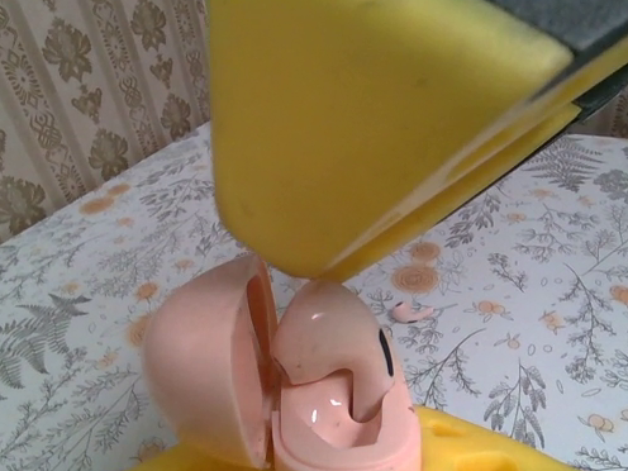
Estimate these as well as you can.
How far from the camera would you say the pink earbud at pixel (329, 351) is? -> approximately 70 mm
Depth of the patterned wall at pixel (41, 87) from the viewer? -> approximately 592 mm
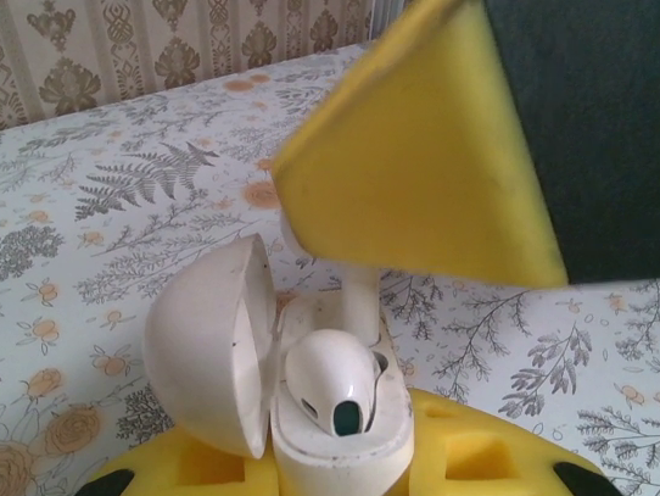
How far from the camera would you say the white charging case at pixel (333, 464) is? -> approximately 59 mm
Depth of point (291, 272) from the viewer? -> approximately 371 mm
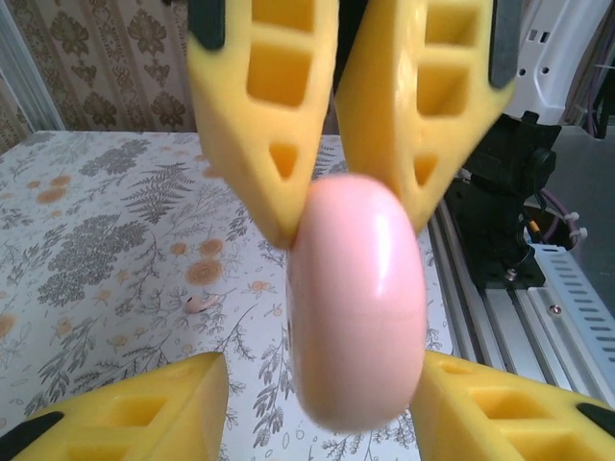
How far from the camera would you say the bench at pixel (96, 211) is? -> approximately 509 mm
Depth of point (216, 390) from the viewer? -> approximately 85 mm
